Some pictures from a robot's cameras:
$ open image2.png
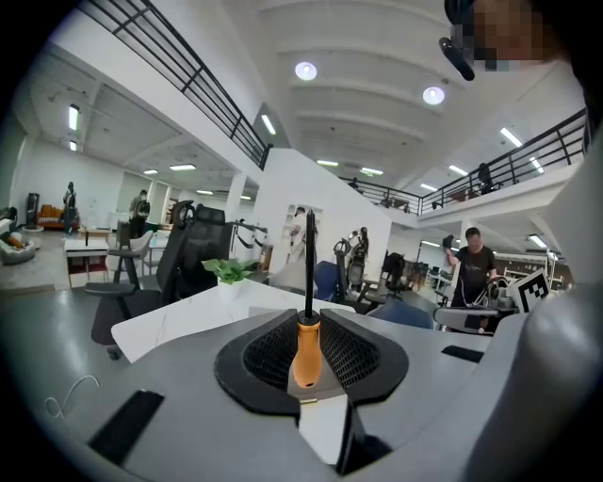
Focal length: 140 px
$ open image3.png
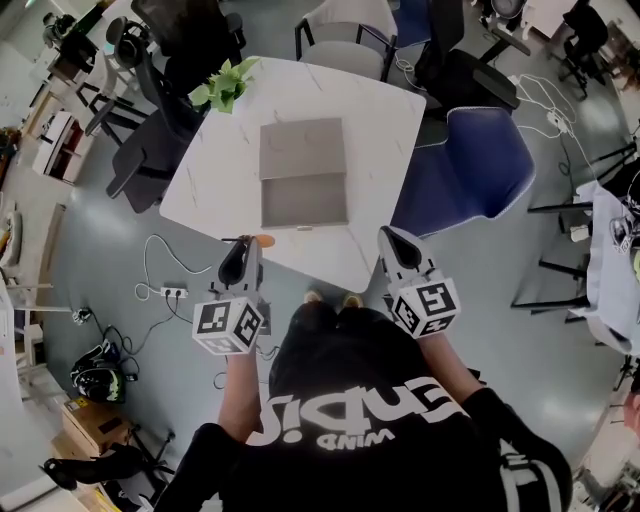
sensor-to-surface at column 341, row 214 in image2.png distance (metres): 3.61
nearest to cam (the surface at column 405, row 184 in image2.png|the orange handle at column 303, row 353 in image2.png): orange handle at column 303, row 353 in image2.png
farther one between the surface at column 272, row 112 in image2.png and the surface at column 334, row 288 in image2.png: surface at column 272, row 112 in image2.png
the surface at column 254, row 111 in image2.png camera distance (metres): 2.98
